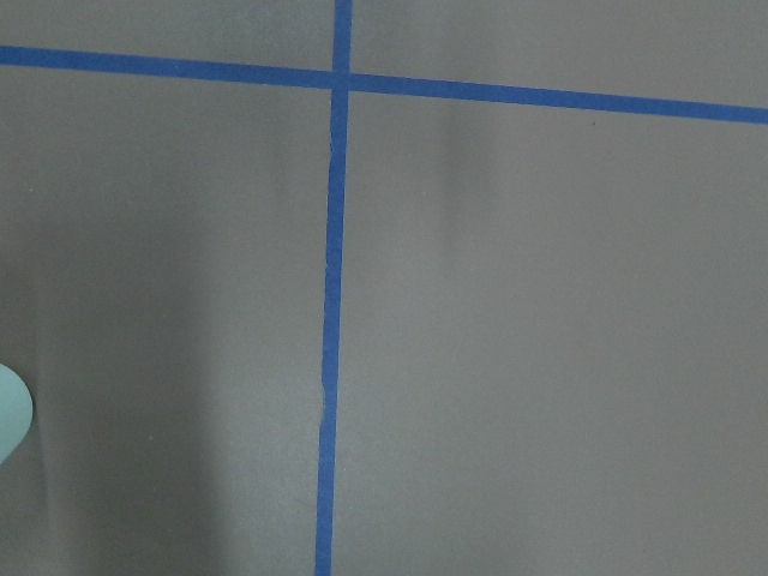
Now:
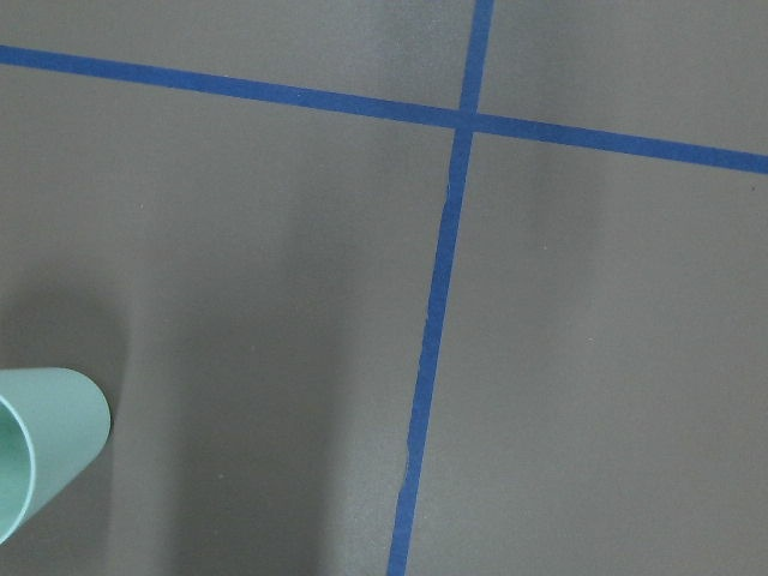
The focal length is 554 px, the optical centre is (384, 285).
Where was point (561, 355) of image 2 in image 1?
[448, 286]
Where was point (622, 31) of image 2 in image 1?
out of view
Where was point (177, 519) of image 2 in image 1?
[113, 482]
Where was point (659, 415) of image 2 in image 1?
[535, 327]
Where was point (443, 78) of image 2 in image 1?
[314, 41]
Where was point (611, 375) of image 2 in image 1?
[492, 298]
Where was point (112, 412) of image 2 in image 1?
[32, 393]
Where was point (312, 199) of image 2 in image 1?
[203, 167]
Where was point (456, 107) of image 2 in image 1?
[330, 68]
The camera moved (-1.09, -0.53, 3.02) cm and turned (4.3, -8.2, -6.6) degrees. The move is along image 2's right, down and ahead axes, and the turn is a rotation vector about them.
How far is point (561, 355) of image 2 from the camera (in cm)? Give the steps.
Match in image 1: (448, 286)
Lens distortion: small
Corrected for the turn = (448, 286) rotated by (-4.3, 8.2, 6.6) degrees = (527, 340)
Parallax in x = 527 - 561 = -34 px
Pixels from centre = 527 - 384 = 143 px
Depth = (focal length * move right - pixels from centre * move ahead) / parallax = (554 * (-1.09) - 143 * 3.02) / (-34) = (-603.86 - 431.86) / (-34) = -1035.72 / (-34) = 30.5 cm
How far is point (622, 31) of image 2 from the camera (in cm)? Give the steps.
Match in image 1: out of view, so can't triangulate
Depth: about 30.4 cm
